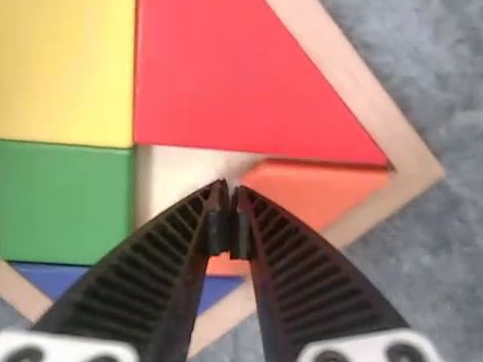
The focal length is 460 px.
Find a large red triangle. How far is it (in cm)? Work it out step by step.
Location: (226, 81)
Edge pixels: (134, 118), (272, 12)
Apparent span = sqrt((272 - 134)^2 + (118 - 12)^2) = 174 px
True span: about 4.5 cm
Depth = focal length * true span / apparent span = 460 * 4.5 / 174 = 11.9 cm
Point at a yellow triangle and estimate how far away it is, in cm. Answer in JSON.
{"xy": [35, 66], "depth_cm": 11.6}
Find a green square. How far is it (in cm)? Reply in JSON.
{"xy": [63, 196], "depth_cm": 12.6}
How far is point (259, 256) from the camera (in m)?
0.10
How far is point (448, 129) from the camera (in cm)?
13.5
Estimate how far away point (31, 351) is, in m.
0.07
